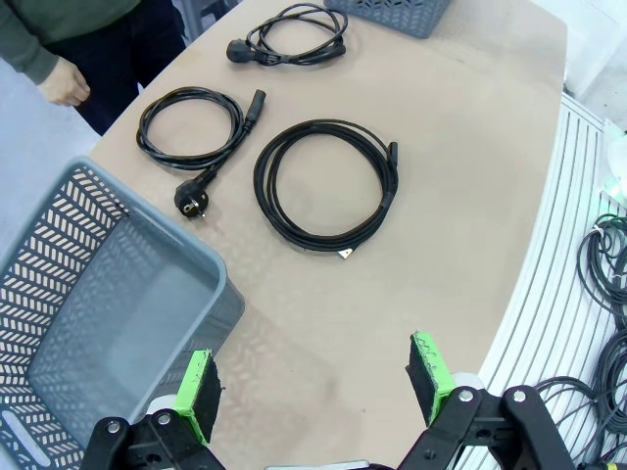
The spot at pixel (384, 433) — depth?
33.8 cm.

the spot at pixel (586, 229) vs the basket near (59, 265), which is further away
The spot at pixel (586, 229).

Depth of the spot at pixel (613, 201) from the viewer?
58.4 cm.

Distance of the spot at pixel (145, 266) from the lens?
38.6 cm.

How far into the scene is the spot at pixel (79, 221), counting from the camera?
33.8 cm.

Depth check: which is nearer the camera, the spot at pixel (394, 282) or the spot at pixel (511, 327)?
The spot at pixel (394, 282).

